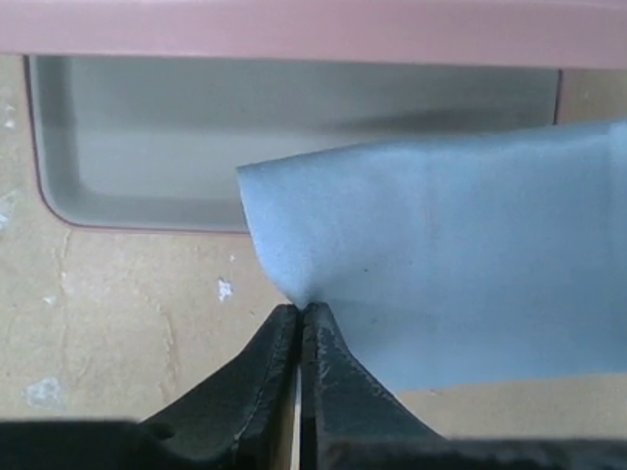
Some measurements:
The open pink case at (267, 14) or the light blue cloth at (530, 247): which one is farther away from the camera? light blue cloth
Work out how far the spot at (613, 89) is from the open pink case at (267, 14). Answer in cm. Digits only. 13.2
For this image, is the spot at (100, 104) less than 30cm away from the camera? yes
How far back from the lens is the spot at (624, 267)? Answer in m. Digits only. 0.151
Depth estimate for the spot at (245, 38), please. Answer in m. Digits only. 0.110
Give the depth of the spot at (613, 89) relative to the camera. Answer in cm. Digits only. 18.9
